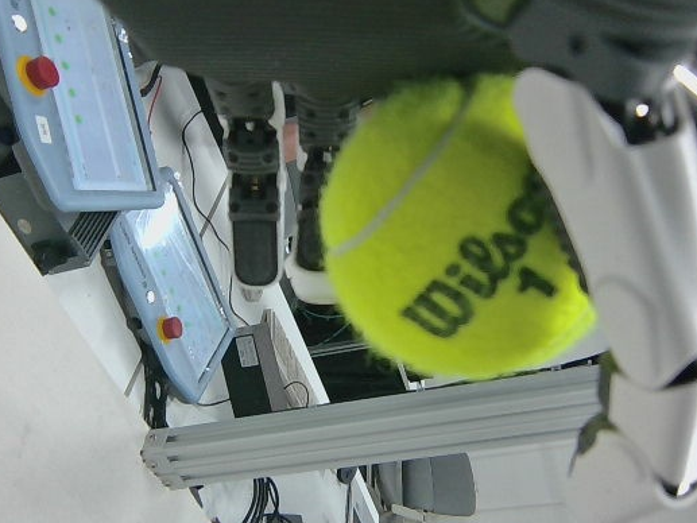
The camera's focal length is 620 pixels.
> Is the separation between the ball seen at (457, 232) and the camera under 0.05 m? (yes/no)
No.
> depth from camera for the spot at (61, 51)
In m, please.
0.572 m.
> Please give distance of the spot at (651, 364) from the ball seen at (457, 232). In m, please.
0.033 m.
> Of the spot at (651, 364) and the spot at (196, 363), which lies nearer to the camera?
The spot at (651, 364).
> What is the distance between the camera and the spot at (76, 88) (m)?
0.588 m.
